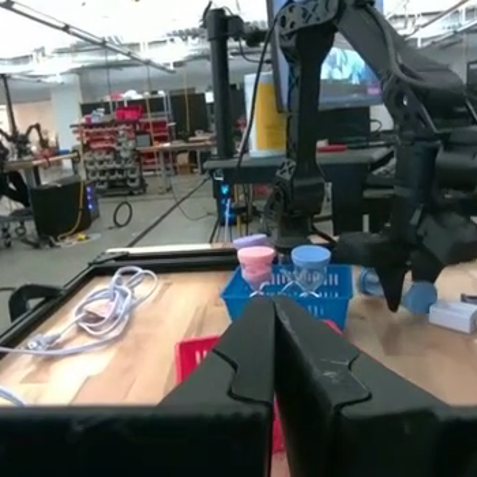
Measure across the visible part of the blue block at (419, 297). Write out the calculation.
Physical size ≈ 4.2 cm
Endpoints: (410, 311), (430, 284)
Size in the image = √((430 - 410)² + (311 - 284)²) = 34 px
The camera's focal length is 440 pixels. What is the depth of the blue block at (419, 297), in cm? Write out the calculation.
Distance from the camera = focal length · physical size / size in the image = 440 · 4.2 / 34 = 54.4 cm
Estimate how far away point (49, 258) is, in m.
3.783
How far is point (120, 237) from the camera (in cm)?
419.4
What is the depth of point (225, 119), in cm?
119.7
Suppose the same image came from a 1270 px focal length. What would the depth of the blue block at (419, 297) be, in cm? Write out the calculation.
Distance from the camera = focal length · physical size / size in the image = 1270 · 4.2 / 34 = 156.9 cm
